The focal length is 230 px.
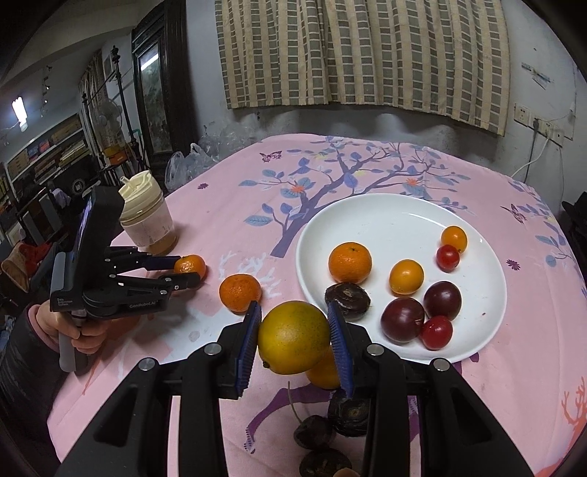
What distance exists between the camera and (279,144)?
24.36 inches

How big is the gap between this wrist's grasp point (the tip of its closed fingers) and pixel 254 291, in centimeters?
10.3

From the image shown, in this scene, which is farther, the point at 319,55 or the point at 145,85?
the point at 145,85

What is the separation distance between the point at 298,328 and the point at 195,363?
0.052m

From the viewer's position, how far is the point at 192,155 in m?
1.115

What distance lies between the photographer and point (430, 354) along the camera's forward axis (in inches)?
6.13

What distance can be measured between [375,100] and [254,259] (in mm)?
864

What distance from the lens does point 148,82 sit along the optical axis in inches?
40.46

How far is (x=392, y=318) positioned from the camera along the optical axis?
0.552 feet

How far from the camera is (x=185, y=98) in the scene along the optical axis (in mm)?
1156

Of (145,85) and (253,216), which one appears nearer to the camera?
(253,216)

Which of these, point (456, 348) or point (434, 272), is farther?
point (434, 272)

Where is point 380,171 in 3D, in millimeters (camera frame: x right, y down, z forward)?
(180, -165, 431)

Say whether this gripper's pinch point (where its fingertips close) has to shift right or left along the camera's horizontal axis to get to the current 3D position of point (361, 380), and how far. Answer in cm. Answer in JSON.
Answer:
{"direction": "right", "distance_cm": 2.2}

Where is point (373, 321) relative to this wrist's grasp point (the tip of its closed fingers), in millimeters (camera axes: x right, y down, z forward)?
(74, 32, 70)

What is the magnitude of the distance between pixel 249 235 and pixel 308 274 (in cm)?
13.5

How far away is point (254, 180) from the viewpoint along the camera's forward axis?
1.503 feet

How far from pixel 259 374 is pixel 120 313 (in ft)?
0.450

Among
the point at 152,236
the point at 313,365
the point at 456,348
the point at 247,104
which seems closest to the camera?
the point at 313,365

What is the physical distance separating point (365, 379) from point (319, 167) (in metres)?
0.465

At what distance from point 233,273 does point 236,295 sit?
2.58 inches

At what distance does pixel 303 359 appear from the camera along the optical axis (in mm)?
100

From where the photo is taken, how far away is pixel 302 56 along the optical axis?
27.75 inches

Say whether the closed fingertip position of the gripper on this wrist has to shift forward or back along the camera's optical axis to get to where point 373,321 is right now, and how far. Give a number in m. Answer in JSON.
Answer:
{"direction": "forward", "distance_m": 0.070}

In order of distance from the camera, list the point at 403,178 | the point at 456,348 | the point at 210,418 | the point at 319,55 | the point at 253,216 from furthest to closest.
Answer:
the point at 319,55
the point at 403,178
the point at 253,216
the point at 456,348
the point at 210,418

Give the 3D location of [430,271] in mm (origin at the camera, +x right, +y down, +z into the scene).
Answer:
(162, 26, 236)

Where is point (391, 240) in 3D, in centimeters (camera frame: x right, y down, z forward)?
(12.8, -1.3, 28.1)
